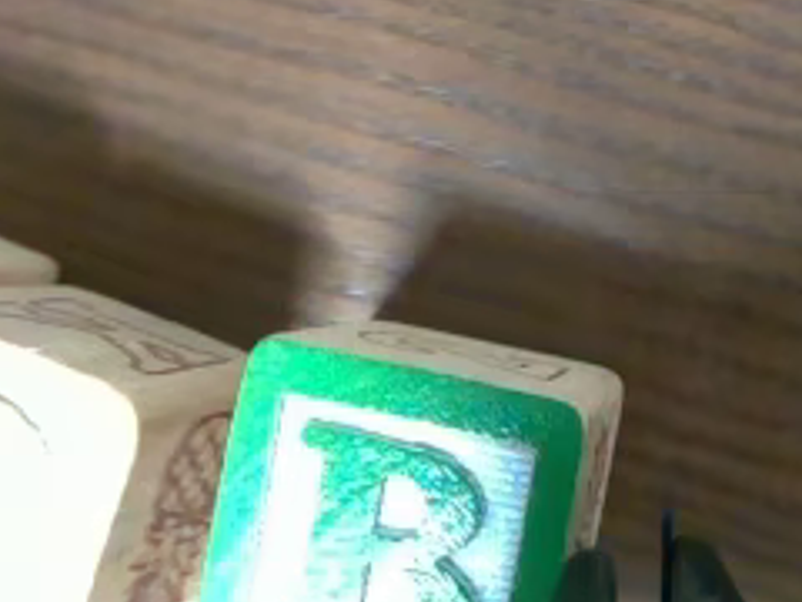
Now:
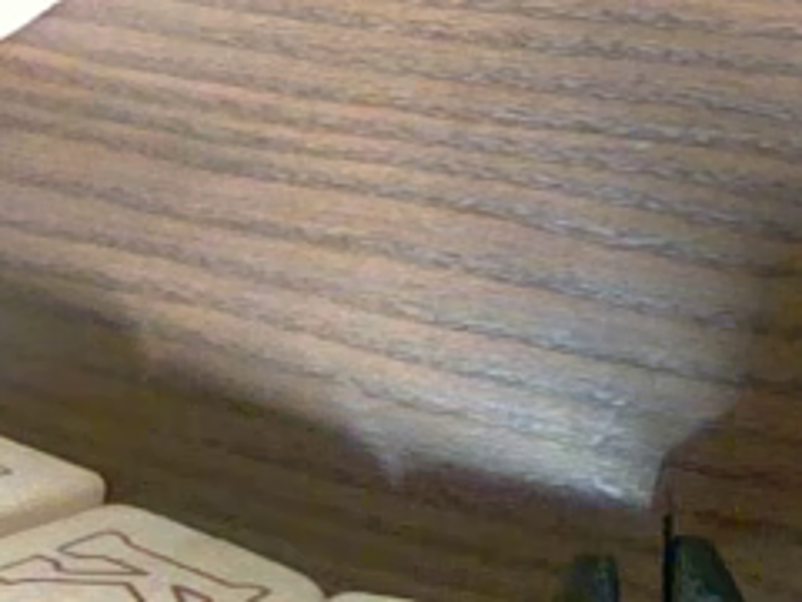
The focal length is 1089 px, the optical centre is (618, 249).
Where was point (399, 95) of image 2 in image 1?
out of view
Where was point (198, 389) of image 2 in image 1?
[142, 183]
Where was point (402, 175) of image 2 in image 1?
[364, 2]
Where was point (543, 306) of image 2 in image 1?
[483, 130]
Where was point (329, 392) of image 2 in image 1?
[272, 194]
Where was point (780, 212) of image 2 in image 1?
[701, 66]
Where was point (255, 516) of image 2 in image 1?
[187, 304]
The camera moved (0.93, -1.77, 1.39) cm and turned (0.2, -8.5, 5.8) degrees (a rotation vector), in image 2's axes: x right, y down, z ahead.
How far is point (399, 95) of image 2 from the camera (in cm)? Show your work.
Same point in image 1: out of view, so can't triangulate
Depth ~ 11.2 cm
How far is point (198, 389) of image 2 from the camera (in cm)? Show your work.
Same point in image 1: (142, 183)
Lens distortion: small
Corrected for the turn = (142, 183) rotated by (-0.2, 8.5, -5.8) degrees = (320, 228)
Shift in y = 228 - 389 = -161 px
Pixels from centre = 228 - 249 = -21 px
Depth = (focal length * move down - pixels from centre * move ahead) / shift = (1089 * (-1.77) - (-21) * 1.39) / (-161) = (-1927.53 - (-29.19)) / (-161) = -1898.34 / (-161) = 11.8 cm
